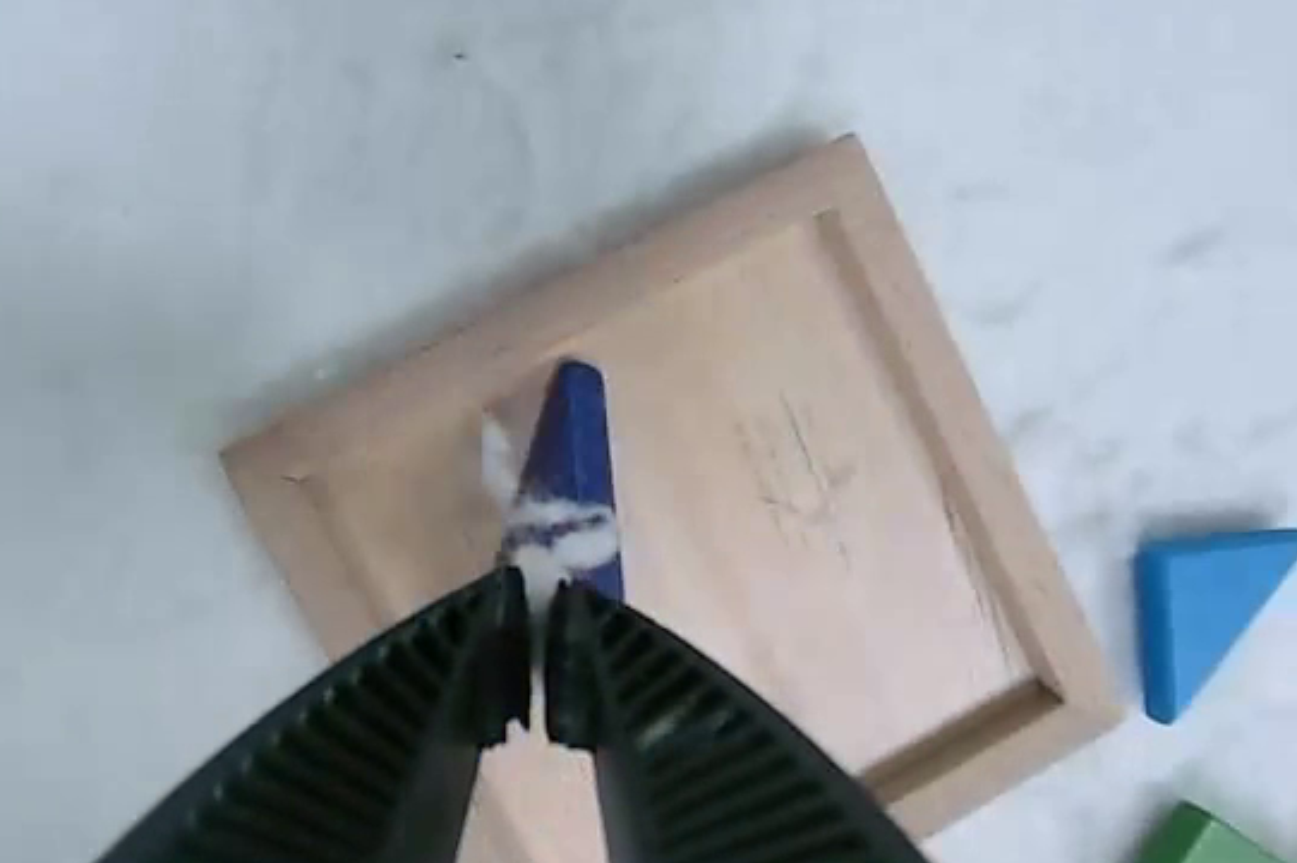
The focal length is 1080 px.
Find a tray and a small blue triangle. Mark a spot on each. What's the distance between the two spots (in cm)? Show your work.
Tray: pixel (919, 411), depth: about 19.7 cm
Small blue triangle: pixel (1211, 610), depth: about 20.4 cm
Offset across the image: about 6.8 cm
Depth offset = 20.4 - 19.7 = 0.7 cm
Distance = sqrt(offset across the image^2 + depth offset^2) = sqrt(6.8^2 + 0.7^2) = 6.8 cm
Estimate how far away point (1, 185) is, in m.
0.17
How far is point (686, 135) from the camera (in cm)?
18.7
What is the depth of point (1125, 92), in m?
0.20
